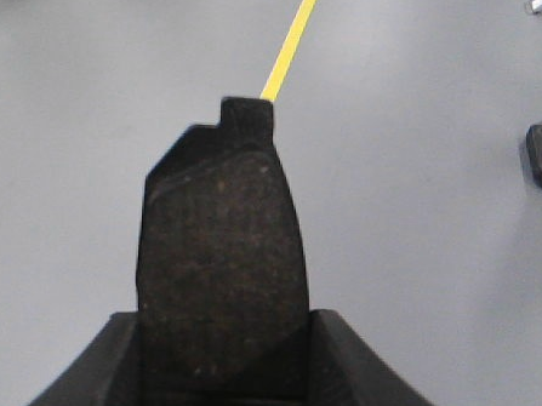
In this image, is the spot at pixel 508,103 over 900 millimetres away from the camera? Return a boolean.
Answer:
true
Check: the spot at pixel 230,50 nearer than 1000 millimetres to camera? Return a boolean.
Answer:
false
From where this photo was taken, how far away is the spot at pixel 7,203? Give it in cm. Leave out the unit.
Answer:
164.5
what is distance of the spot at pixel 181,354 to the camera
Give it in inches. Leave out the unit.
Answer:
4.8
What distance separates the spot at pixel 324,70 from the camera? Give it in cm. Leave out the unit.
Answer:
224.1
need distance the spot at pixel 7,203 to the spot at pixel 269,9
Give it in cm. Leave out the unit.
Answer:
150.2
